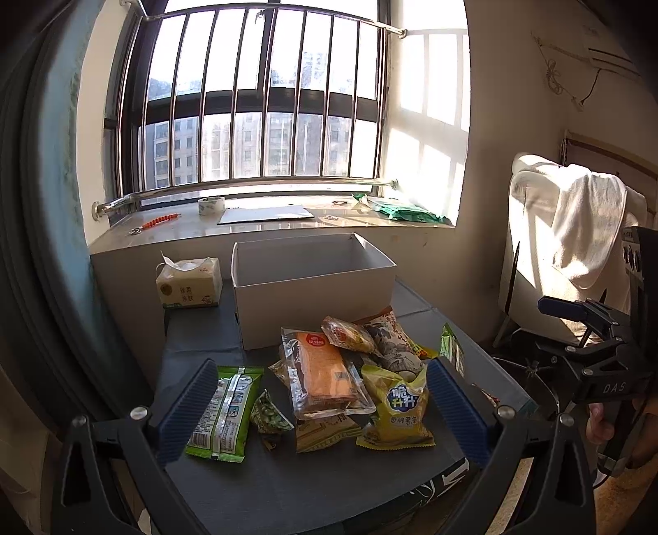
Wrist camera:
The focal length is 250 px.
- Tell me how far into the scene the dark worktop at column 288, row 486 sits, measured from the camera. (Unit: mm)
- Around 208 mm.
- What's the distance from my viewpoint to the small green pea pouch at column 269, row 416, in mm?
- Around 254 mm.
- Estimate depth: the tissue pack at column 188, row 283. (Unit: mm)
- Around 461 mm.
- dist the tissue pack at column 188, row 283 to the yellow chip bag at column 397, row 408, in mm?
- Around 437 mm.
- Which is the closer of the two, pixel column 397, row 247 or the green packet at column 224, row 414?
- The green packet at column 224, row 414.
